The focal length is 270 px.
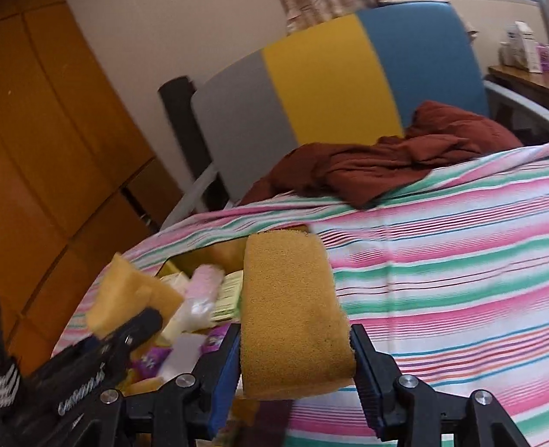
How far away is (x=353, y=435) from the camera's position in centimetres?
14.2

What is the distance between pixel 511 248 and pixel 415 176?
180 mm

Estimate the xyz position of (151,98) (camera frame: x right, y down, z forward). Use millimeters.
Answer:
(-688, -715, 1252)

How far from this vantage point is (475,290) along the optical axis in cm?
19.2

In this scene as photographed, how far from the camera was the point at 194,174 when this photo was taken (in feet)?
4.13

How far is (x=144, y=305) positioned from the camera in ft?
0.55

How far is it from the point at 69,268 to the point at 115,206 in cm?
39.9

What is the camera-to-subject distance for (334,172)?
1.291ft

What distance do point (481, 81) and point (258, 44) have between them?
91.7 cm

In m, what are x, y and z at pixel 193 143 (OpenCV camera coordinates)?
(-0.382, -0.383, 1.171)

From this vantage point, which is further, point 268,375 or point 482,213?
point 482,213

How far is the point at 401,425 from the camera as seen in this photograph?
5.1cm

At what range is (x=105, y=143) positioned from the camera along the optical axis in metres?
1.13

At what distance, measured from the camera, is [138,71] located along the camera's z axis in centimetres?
115.6

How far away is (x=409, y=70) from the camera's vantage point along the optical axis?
70.4 cm

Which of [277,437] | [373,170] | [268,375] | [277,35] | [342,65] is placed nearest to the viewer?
[268,375]

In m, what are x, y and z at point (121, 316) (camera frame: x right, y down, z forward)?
(-0.108, 0.060, 0.154)

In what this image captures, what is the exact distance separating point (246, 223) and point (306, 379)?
41.0 centimetres

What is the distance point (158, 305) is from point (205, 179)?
0.92m

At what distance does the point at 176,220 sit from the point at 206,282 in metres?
0.54

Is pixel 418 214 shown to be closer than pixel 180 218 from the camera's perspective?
Yes

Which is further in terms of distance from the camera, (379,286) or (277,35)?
(277,35)

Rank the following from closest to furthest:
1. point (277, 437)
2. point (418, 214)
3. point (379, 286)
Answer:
1. point (277, 437)
2. point (379, 286)
3. point (418, 214)
